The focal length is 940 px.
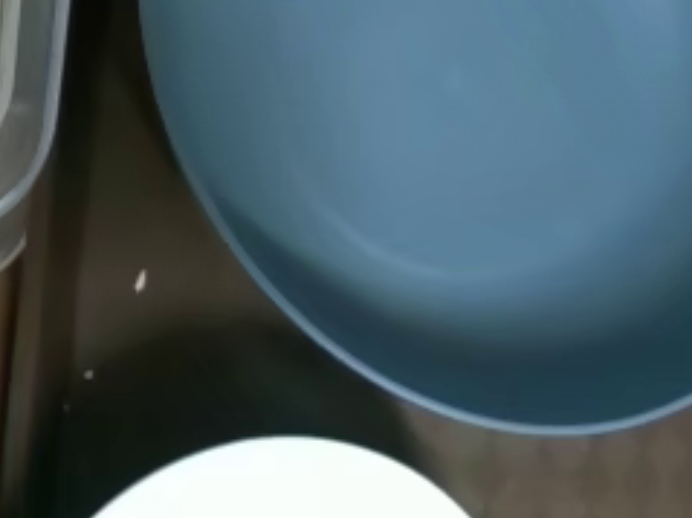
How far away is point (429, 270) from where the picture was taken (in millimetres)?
266

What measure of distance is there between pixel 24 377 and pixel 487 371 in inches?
4.61

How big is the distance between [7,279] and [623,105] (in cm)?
19.3

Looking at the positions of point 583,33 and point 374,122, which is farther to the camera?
point 583,33

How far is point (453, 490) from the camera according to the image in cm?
26.1

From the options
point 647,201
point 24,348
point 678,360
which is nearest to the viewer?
point 24,348

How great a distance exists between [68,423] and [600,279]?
157mm

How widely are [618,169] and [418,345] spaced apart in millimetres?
94

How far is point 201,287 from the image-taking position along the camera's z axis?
0.242 metres

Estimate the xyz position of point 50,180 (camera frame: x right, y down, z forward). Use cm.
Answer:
(-7.4, -1.9, 23.0)

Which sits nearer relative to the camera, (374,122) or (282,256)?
(282,256)

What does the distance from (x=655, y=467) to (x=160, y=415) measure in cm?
15.2

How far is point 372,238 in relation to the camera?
0.261m

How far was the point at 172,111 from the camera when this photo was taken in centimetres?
20.6

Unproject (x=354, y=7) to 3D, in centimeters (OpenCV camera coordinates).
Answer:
(0.2, -7.1, 26.9)

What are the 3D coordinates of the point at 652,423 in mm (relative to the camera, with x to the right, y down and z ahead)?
(92, 50, 289)

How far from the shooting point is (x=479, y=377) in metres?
0.242

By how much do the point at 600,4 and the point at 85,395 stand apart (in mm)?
196

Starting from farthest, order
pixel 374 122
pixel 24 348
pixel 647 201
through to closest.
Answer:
pixel 647 201, pixel 374 122, pixel 24 348

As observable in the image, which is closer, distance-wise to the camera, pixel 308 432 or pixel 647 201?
pixel 308 432

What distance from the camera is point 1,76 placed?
0.430 ft

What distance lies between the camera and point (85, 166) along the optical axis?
235mm

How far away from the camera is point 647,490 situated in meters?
0.285
